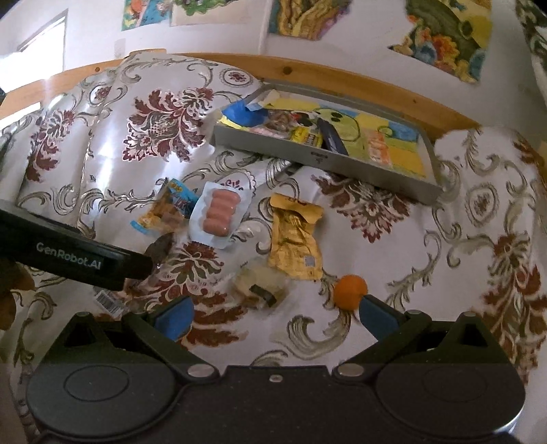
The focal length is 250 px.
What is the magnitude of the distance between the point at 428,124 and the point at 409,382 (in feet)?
1.859

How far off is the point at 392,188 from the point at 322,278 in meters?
0.165

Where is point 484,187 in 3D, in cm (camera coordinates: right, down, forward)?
(31.3, -7.2, 28.5)

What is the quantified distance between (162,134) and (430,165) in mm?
441

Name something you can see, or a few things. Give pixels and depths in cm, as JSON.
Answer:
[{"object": "small orange fruit", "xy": [349, 290], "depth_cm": 23.9}]

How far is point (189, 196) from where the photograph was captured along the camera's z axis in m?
0.320

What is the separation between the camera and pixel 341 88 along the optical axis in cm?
47.2

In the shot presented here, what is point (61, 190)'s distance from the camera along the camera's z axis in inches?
10.55

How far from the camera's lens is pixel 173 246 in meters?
0.274

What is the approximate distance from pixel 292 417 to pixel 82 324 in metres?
0.075

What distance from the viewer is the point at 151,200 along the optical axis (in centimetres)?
31.4

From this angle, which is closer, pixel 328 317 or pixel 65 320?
pixel 65 320

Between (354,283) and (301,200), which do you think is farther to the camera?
(301,200)

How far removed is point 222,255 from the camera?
0.280 metres

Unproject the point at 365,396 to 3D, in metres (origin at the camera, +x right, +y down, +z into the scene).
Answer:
(0.019, 0.035, 0.045)

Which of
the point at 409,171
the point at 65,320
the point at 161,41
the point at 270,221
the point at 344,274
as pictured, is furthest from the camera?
the point at 161,41

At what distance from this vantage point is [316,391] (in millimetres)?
49

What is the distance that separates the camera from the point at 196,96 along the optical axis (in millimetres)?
393
